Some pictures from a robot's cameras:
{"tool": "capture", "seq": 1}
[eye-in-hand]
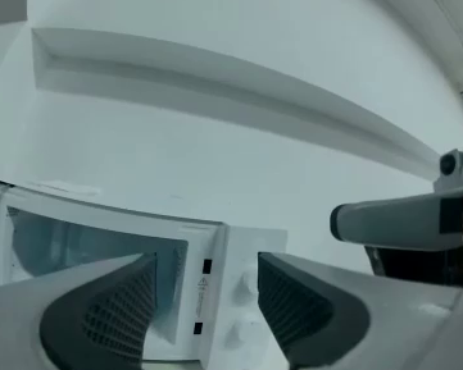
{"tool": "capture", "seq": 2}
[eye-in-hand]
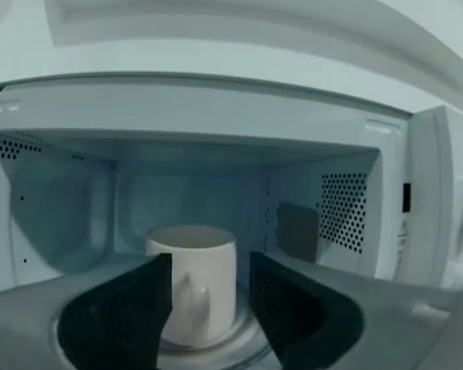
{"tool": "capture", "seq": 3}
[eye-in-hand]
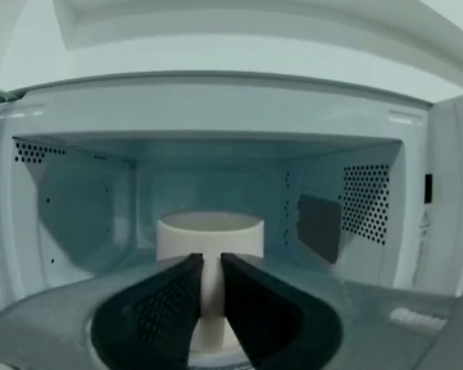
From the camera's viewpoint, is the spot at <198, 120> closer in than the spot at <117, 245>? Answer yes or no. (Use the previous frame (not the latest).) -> yes
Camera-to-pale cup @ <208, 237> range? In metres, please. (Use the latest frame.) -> 0.123 meters
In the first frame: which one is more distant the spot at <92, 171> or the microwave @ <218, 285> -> the spot at <92, 171>
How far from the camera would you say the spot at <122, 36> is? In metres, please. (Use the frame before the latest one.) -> 0.391 meters
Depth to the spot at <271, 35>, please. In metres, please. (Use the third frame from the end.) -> 0.576 meters
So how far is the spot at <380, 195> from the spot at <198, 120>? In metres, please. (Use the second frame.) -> 0.134 meters
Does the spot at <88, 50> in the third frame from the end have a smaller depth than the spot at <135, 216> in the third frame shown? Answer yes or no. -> no
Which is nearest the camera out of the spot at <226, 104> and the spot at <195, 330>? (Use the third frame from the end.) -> the spot at <195, 330>
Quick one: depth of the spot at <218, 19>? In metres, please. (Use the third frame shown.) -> 0.420 meters
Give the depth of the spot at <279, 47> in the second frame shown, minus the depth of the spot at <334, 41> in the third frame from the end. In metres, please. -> -0.237 meters
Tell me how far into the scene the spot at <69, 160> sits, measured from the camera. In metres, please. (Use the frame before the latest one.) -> 0.204 meters
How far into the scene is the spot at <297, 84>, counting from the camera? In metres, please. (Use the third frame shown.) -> 0.102 meters
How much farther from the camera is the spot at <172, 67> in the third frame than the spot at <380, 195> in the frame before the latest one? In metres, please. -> 0.298 meters
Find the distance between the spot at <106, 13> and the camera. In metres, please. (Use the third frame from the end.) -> 0.388 meters
